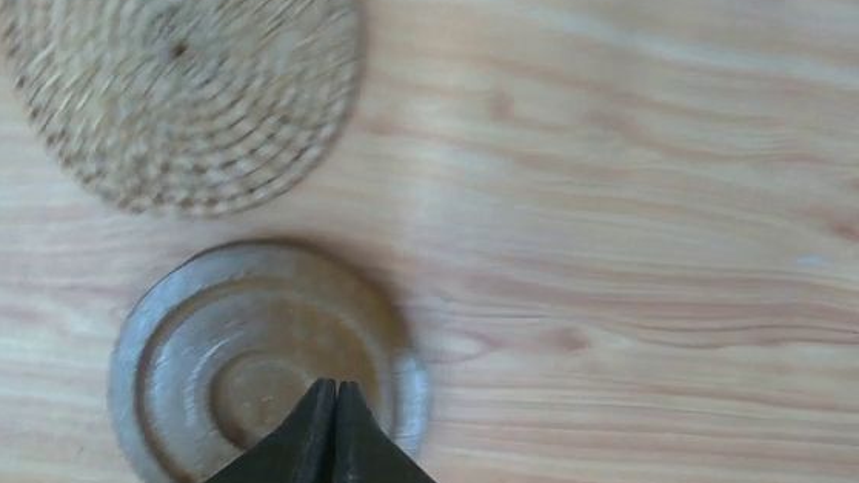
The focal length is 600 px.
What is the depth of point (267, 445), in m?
0.10
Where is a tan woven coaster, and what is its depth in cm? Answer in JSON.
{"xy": [187, 79], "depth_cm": 18.2}
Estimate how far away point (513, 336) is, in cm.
20.9
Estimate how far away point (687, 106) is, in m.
0.19
